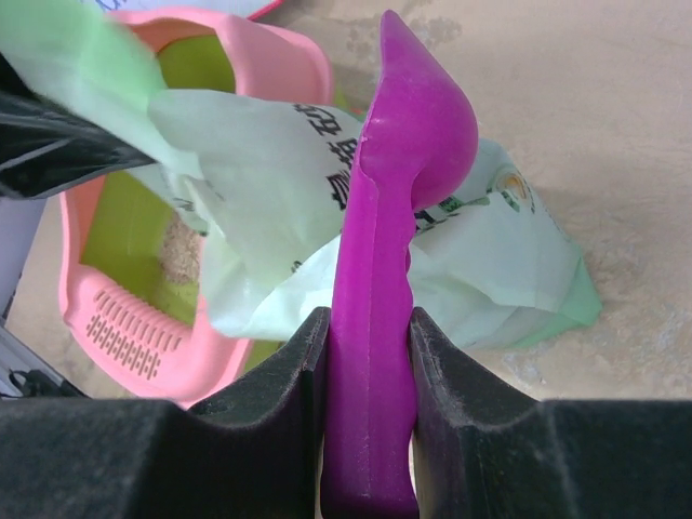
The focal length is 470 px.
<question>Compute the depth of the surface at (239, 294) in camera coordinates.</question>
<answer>approx. 21.0 cm</answer>
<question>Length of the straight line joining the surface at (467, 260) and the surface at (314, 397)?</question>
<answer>approx. 13.9 cm</answer>
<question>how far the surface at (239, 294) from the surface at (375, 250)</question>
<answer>approx. 9.4 cm</answer>
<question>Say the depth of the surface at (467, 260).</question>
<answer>approx. 21.3 cm</answer>
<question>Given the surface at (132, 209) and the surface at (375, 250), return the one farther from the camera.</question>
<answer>the surface at (132, 209)</answer>
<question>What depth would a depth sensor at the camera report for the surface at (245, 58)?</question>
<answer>approx. 34.8 cm</answer>
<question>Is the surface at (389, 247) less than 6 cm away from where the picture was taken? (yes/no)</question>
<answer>no</answer>
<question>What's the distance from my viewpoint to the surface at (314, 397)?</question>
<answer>approx. 9.1 cm</answer>
